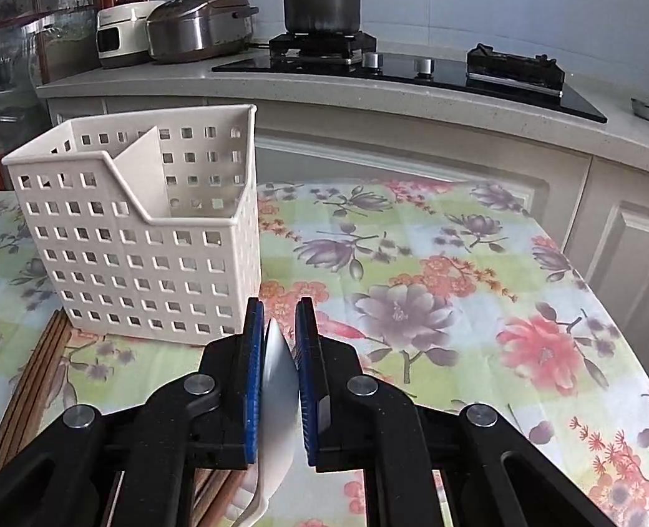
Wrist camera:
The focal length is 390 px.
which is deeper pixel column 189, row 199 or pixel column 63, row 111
Pixel column 63, row 111
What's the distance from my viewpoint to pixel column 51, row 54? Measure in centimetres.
105.4 cm
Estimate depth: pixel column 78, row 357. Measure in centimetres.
23.6 cm
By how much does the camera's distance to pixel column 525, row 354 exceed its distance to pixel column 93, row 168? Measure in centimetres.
8.6 cm
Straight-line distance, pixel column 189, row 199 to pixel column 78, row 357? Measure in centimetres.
14.8 cm
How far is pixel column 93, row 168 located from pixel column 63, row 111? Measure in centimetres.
113.9 cm
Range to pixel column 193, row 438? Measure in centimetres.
7.0 cm
